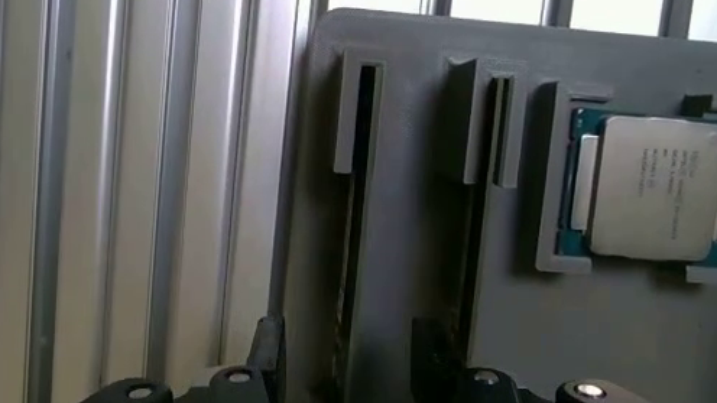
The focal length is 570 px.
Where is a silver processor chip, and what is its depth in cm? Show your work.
Pixel: (661, 165)
Edges: (649, 258), (666, 119)
Size in pixels = √((666 - 649)² + (258 - 119)²) = 140 px
True size ≈ 4.2 cm
Depth = focal length · true size / size in pixels = 570 · 4.2 / 140 = 17.1 cm
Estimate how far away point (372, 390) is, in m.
0.187
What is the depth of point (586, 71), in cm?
17.9
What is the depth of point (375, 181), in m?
0.182
